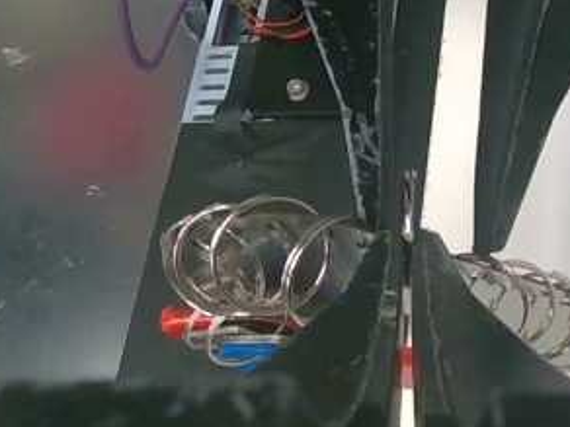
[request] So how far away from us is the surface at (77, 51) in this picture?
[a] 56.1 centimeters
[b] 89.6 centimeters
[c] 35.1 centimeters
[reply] a
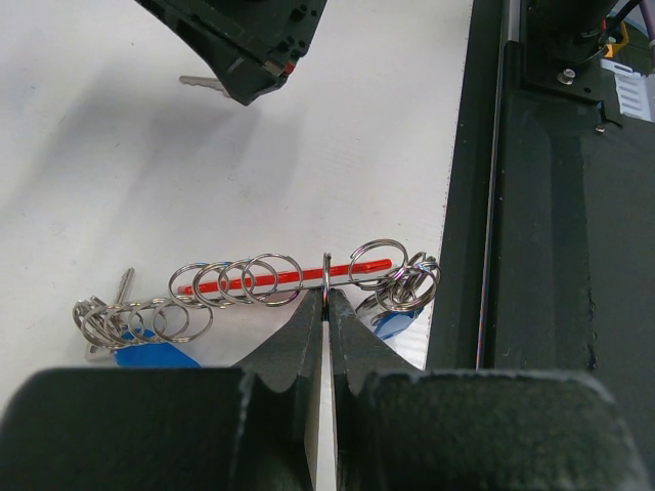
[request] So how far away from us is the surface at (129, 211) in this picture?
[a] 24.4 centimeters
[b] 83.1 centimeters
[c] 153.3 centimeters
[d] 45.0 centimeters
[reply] a
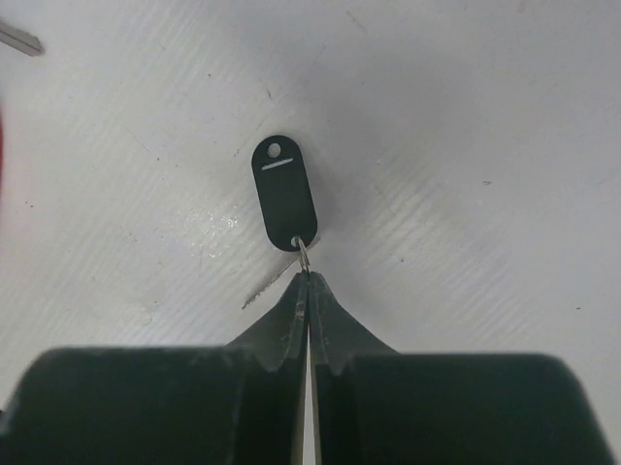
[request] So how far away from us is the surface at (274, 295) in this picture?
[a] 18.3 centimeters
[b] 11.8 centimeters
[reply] a
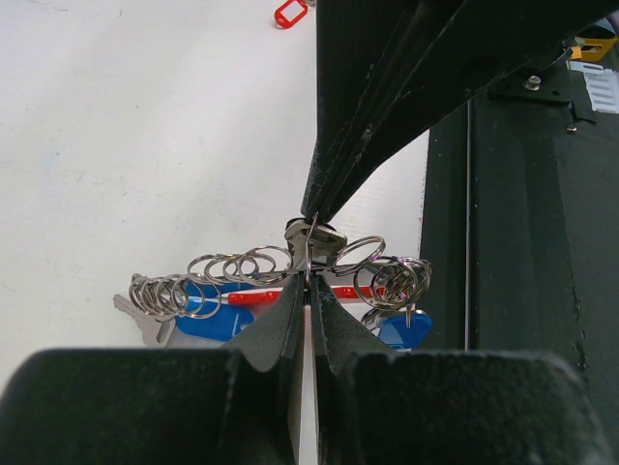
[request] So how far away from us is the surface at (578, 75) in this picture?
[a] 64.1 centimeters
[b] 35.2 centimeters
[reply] b
